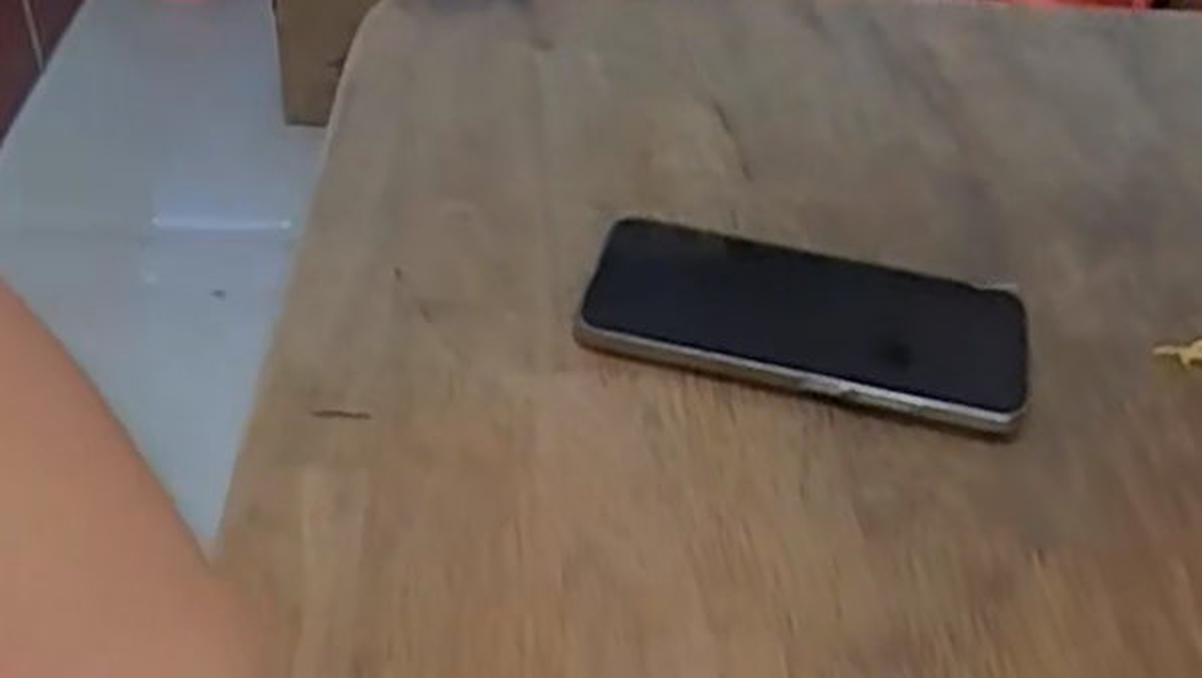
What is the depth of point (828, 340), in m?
0.463
